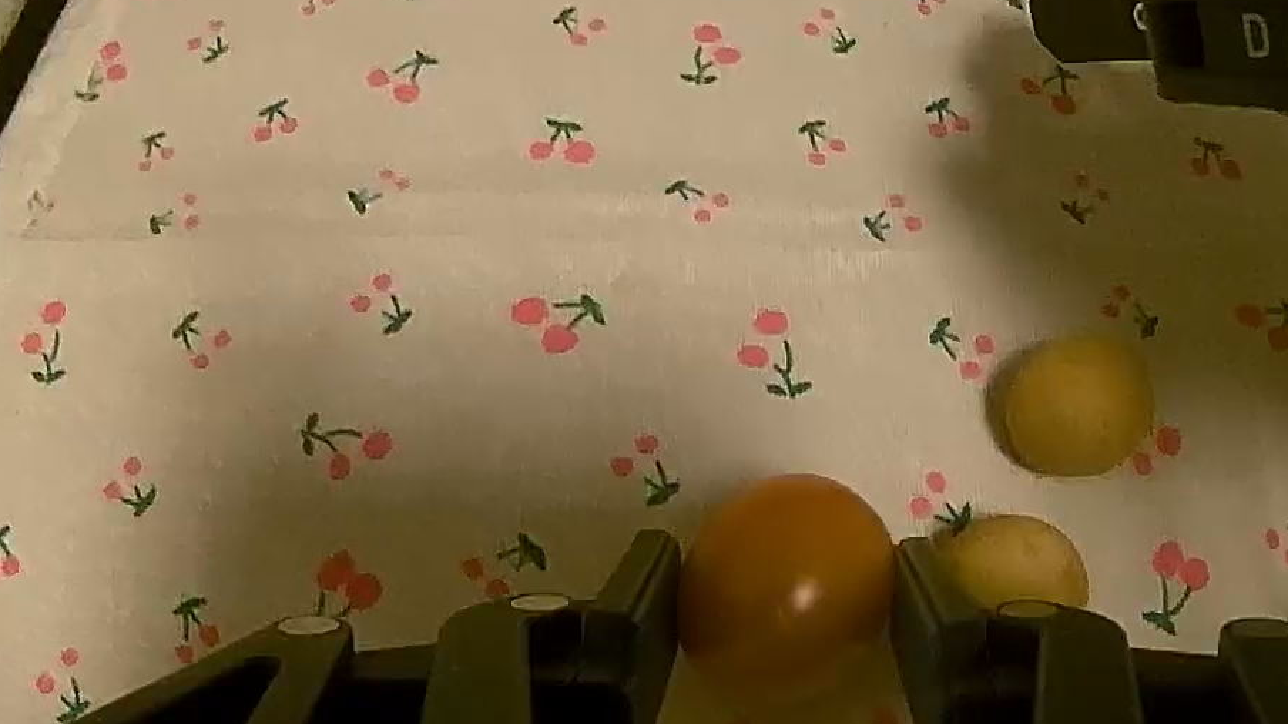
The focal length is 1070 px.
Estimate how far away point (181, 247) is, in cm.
19.7
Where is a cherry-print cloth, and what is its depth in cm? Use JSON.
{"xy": [530, 26], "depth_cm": 23.6}
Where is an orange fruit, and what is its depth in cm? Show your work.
Location: (787, 585)
Endpoints: (787, 475), (787, 690)
Apparent size = 690 - 475 = 215 px
Real size ~ 3.0 cm
Distance from the camera = focal length * real size / apparent size = 1070 * 3.0 / 215 = 14.9 cm
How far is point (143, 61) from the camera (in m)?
0.22
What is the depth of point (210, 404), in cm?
18.1
